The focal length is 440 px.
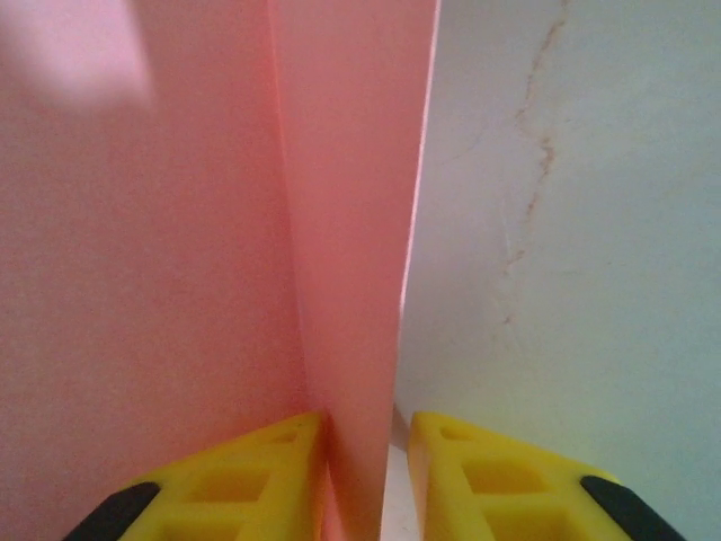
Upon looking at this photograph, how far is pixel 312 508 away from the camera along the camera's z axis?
0.255 ft

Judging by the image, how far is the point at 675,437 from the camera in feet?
0.244

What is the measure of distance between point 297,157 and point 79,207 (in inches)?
1.70

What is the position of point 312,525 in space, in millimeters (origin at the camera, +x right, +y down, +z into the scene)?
(-9, 47, 80)

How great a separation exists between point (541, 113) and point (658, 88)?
1.8 centimetres

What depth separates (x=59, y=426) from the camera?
0.094 metres

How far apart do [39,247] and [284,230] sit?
0.153 ft

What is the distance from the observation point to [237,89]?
84 mm

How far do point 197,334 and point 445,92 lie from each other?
7.0 centimetres

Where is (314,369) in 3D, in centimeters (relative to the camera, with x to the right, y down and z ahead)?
(-1.0, 2.1, 9.6)

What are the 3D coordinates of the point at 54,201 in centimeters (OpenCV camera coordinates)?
(-5.8, -1.3, 8.3)

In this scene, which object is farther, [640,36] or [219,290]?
[219,290]

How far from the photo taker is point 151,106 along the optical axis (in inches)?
3.25

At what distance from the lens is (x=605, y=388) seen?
7.8cm

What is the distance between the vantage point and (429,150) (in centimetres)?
8.7

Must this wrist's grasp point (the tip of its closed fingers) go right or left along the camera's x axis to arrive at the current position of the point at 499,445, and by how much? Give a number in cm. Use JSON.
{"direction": "right", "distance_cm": 2.2}

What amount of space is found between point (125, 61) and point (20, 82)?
0.018 metres

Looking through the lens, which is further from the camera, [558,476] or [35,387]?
[35,387]

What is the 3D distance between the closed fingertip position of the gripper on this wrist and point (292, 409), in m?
0.020

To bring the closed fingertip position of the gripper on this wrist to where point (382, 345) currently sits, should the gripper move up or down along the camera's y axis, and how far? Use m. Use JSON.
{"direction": "up", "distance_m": 0.022}

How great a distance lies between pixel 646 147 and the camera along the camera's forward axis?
7.2cm

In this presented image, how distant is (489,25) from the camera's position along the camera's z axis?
0.080 meters

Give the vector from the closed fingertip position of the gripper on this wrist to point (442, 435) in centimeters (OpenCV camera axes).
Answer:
(1.3, -0.5, -1.5)

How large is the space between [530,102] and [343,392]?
64 mm
